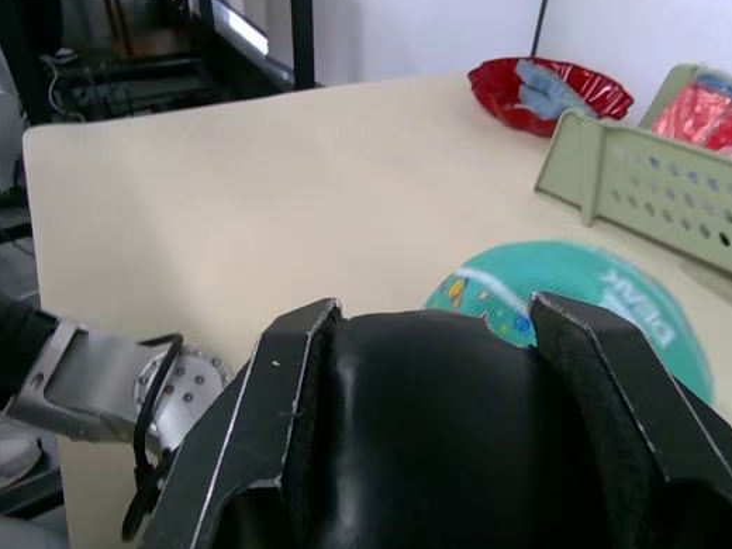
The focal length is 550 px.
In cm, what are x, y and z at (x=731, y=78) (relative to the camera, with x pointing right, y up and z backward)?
(43.0, 23.1, -62.8)

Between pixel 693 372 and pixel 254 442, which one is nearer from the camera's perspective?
pixel 254 442

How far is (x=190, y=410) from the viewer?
0.300m

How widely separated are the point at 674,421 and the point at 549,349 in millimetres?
28

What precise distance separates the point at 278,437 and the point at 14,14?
4.864 feet

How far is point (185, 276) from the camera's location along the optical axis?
1.654 ft

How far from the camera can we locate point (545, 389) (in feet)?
0.250

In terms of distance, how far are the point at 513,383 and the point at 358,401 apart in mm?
22

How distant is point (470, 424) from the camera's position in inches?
2.75

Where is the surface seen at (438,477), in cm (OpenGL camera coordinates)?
(0.9, -2.4, -6.6)

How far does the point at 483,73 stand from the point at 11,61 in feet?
3.553

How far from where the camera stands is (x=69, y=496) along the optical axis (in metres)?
0.340

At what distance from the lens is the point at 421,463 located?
0.067 m

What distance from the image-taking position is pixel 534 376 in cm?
7.8

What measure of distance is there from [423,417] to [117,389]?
28.4 cm

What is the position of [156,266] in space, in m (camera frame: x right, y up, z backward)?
(-0.193, 0.007, -0.514)

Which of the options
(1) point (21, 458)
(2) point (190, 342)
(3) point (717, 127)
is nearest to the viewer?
(2) point (190, 342)

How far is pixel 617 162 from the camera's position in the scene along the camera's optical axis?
0.540m

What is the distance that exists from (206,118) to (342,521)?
30.81 inches

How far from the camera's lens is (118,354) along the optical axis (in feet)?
1.040

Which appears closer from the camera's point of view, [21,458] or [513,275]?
[513,275]

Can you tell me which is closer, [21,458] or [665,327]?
[665,327]

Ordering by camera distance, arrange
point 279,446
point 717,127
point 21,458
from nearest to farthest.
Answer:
point 279,446 < point 717,127 < point 21,458
